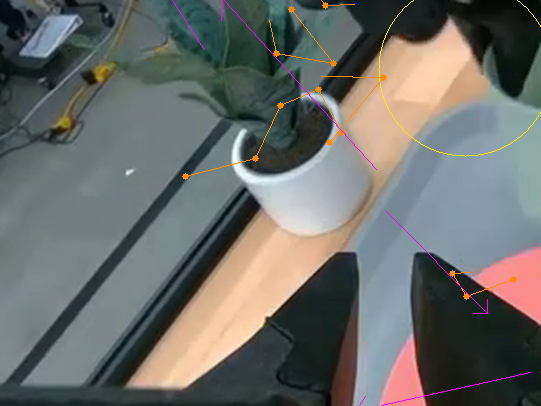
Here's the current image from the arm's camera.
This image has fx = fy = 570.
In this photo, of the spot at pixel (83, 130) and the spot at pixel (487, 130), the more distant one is the spot at pixel (83, 130).
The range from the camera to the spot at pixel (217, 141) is 211.0 cm.
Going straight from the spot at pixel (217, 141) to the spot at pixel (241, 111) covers 173.9 cm.
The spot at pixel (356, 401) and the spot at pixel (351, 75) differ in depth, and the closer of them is the spot at pixel (356, 401).
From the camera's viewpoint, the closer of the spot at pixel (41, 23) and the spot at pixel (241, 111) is the spot at pixel (241, 111).
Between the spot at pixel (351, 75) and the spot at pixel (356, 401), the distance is 32.3 cm.
